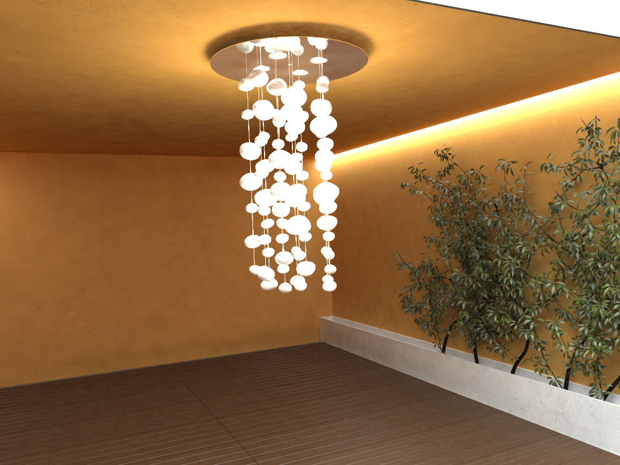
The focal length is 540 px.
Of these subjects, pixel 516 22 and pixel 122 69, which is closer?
pixel 516 22

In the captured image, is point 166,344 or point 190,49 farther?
point 166,344

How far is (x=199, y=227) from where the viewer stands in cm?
796

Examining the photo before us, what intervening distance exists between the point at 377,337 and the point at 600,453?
3332 mm

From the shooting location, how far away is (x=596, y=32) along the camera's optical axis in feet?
10.7

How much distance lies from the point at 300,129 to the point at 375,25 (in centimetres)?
74

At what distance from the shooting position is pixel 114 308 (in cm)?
743

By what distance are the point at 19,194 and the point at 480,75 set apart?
5.83 m

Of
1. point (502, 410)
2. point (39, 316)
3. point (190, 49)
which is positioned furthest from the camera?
point (39, 316)

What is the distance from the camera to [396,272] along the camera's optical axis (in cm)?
721

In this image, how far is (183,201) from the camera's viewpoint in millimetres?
7859

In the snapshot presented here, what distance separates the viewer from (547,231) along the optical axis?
486 centimetres

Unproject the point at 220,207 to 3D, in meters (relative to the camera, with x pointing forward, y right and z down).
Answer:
(8.10, -1.36, -0.38)

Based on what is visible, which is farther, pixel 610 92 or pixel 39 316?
pixel 39 316

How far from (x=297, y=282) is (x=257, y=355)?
4963 mm

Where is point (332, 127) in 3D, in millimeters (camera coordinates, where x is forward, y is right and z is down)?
(3175, 134, -621)

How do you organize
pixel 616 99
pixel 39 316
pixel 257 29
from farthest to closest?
pixel 39 316 → pixel 616 99 → pixel 257 29

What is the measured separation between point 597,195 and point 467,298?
1605mm

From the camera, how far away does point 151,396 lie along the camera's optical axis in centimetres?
616

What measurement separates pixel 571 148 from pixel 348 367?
3884 mm

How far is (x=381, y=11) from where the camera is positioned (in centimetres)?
282

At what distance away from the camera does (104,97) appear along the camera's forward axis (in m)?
4.36

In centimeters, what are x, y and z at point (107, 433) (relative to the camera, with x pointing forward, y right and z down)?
(507, -191, 190)
